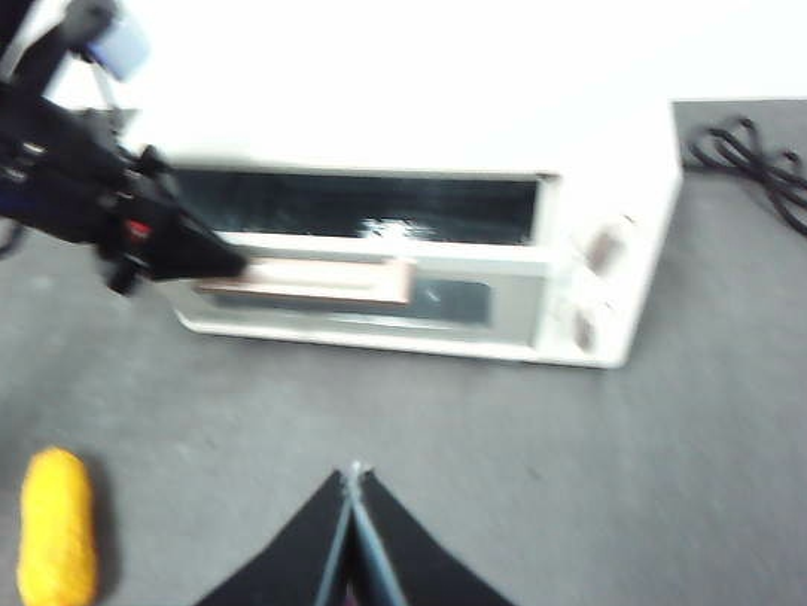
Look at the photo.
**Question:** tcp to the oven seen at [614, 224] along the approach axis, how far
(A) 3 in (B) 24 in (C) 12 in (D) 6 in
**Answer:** (C)

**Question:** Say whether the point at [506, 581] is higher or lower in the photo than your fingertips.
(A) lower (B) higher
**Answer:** (A)

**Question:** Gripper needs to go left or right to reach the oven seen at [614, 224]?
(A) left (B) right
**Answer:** (B)

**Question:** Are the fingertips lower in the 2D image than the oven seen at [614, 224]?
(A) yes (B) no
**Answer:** (A)

